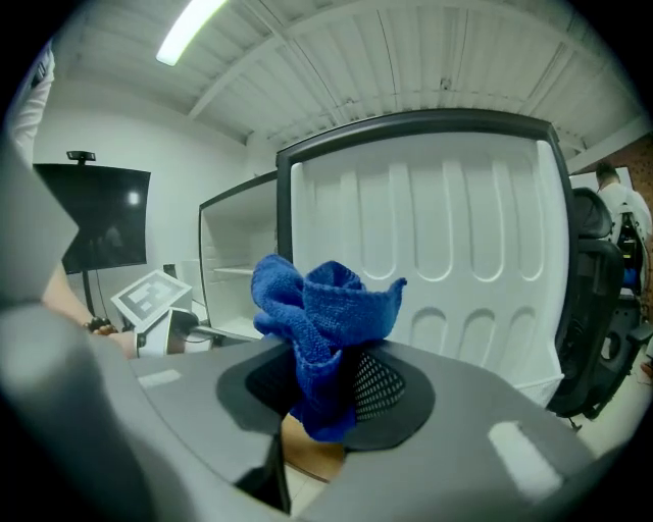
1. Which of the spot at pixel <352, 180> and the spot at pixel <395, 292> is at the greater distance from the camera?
the spot at pixel <352, 180>
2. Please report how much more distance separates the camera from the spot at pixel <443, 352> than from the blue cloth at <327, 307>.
6.1 cm
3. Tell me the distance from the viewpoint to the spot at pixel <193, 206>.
137.7 cm
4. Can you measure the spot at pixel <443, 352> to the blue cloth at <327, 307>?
17.1 cm
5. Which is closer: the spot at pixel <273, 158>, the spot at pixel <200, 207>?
the spot at pixel <200, 207>
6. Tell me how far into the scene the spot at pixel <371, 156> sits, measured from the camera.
16.3 cm
